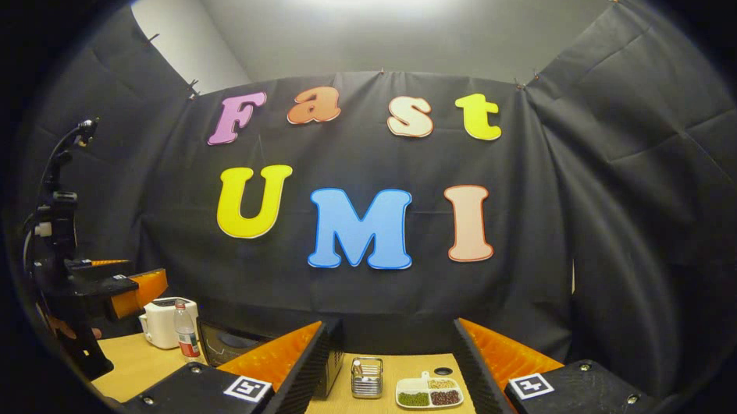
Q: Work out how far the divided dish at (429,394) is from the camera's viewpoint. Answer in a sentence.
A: I'd estimate 408mm.
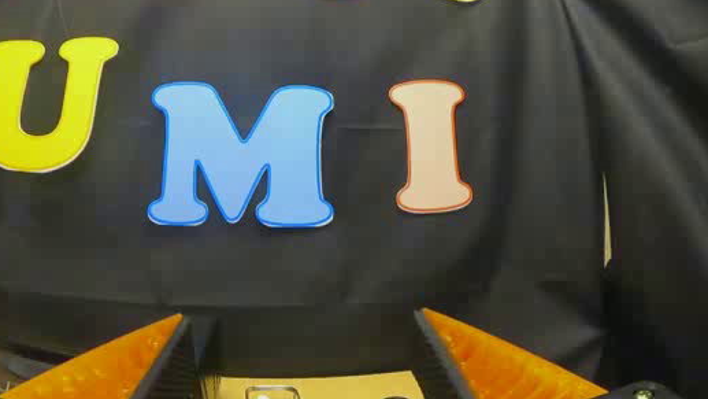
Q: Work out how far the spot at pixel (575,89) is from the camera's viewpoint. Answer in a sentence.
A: I'd estimate 948mm.
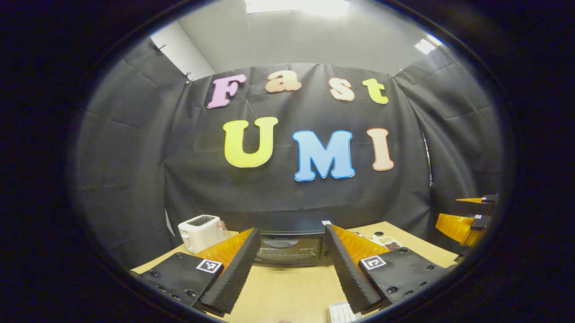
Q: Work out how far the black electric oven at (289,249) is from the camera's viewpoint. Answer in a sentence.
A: I'd estimate 415mm.
